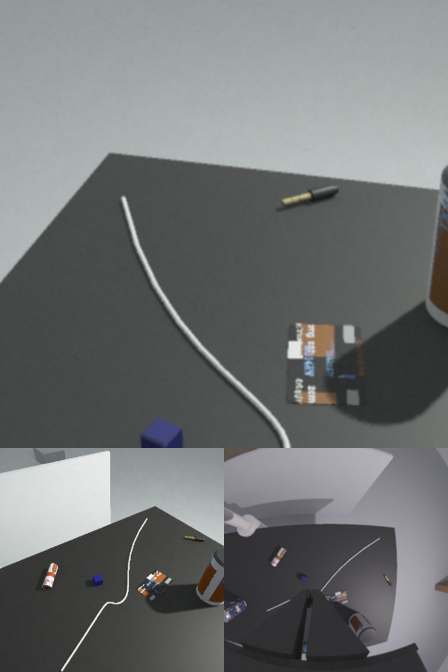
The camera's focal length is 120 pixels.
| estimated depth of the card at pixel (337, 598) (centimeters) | 42 |
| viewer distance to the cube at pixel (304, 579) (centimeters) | 38 |
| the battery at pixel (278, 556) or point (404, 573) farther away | point (404, 573) |
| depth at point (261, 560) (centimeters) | 37 |
